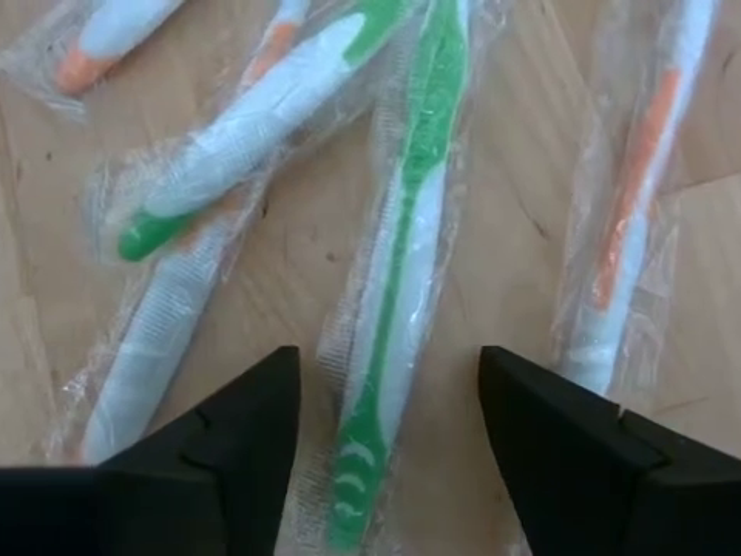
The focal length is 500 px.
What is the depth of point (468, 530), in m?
0.097
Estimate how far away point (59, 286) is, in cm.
9.5
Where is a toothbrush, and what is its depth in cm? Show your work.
Pixel: (402, 291)
Opposite edges: (369, 268), (434, 282)
Apparent size = √((434 − 369)² + (282 − 268)²) = 66 px
Real size ≈ 1.3 cm
Depth = focal length × real size / apparent size = 500 × 1.3 / 66 = 9.8 cm
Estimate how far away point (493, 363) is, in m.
0.096
